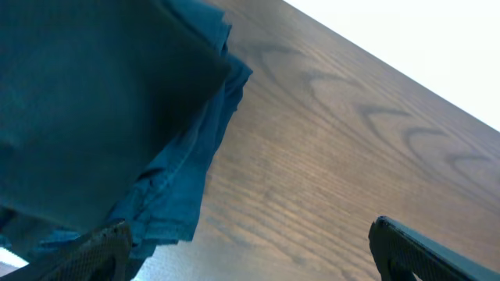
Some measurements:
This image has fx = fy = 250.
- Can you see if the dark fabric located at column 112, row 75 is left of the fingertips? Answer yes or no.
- Yes
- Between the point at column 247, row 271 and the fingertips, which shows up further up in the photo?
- The fingertips
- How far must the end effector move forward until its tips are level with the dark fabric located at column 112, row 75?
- 109 millimetres
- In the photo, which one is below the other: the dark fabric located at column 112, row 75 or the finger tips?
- The finger tips
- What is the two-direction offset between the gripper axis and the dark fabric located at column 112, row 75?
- Left by 98 millimetres, then up by 36 millimetres
